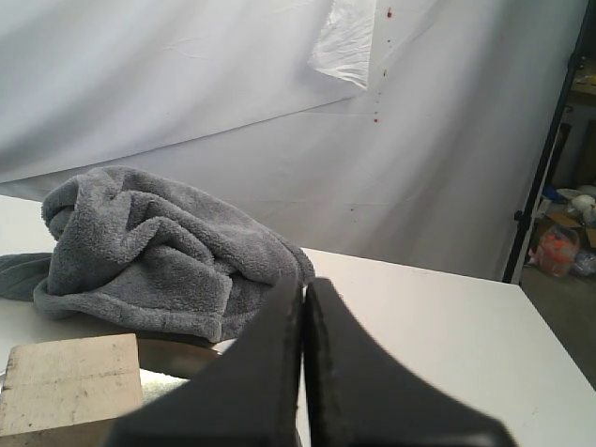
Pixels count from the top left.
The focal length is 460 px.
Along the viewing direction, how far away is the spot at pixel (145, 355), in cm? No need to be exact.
About 43 cm

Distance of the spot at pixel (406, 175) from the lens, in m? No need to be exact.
About 1.23 m

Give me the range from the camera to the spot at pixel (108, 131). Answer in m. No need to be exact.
About 1.17 m

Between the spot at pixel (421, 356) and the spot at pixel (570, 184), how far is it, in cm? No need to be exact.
About 361 cm

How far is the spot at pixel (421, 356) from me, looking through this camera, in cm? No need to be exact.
About 51 cm

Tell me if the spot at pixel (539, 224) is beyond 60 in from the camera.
Yes

